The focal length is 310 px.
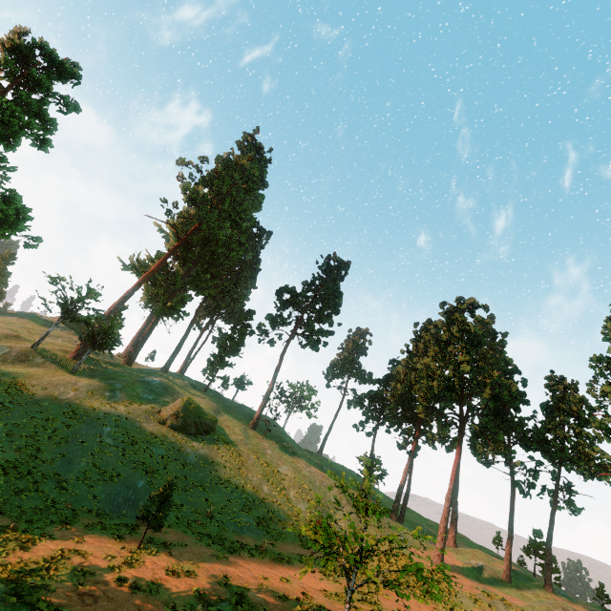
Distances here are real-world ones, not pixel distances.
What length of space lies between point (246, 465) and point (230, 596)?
18.7 m

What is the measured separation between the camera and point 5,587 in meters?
9.99

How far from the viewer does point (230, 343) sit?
52.6m

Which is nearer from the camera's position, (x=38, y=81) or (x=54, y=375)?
(x=38, y=81)

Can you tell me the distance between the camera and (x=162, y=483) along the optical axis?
24219 mm

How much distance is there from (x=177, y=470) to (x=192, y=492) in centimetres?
260

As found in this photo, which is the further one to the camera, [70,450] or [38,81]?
[70,450]

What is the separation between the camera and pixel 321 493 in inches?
1383

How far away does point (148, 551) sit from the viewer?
16750 millimetres

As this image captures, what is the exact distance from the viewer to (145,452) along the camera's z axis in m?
26.4

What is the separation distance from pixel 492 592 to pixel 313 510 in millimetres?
17366

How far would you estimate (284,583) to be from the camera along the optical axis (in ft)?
59.6

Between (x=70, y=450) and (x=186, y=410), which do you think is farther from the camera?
(x=186, y=410)

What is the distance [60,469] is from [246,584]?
590 inches

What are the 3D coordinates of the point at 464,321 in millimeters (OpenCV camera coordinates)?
(20048, 1987, 38531)

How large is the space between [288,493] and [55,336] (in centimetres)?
4414

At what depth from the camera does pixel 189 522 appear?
22.3 metres

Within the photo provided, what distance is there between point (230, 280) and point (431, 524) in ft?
194

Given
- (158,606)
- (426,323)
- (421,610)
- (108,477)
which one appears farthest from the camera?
(426,323)

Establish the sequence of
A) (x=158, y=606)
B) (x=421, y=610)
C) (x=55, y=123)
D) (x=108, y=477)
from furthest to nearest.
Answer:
1. (x=108, y=477)
2. (x=421, y=610)
3. (x=55, y=123)
4. (x=158, y=606)

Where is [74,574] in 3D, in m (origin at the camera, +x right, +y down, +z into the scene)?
(-9.85, 11.48, 13.05)

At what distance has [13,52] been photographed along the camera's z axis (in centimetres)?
1529

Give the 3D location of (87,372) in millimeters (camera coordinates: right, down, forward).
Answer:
(-26532, 8186, 37156)
